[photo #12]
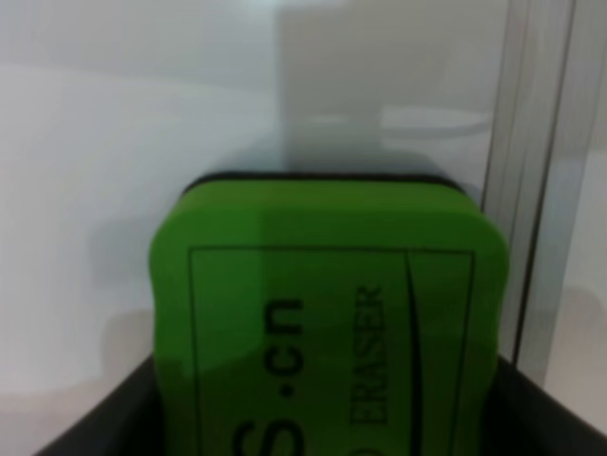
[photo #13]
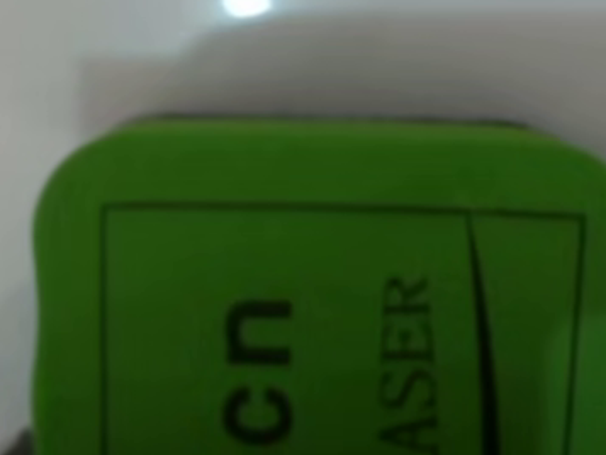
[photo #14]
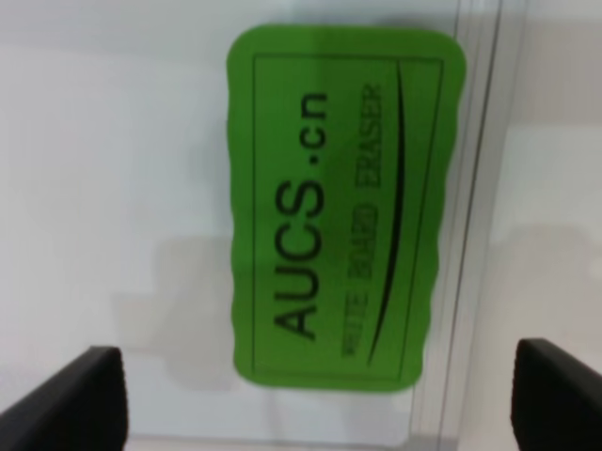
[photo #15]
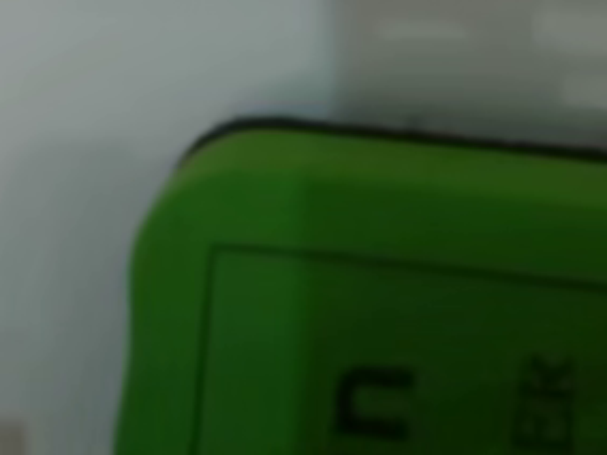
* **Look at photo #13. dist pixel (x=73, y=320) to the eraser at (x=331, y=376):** 1.0 inches.
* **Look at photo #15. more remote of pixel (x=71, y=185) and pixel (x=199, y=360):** Pixel (x=71, y=185).
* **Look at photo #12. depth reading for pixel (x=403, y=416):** 3.8 inches.
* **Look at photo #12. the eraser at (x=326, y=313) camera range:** 3.6 inches.
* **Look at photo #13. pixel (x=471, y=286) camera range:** 3.8 inches.
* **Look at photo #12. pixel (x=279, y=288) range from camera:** 3.5 inches.
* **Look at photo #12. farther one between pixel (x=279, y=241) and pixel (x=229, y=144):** Pixel (x=229, y=144).
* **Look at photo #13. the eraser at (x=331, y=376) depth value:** 3.8 inches.
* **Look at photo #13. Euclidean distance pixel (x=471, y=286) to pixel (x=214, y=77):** 1.5 inches.
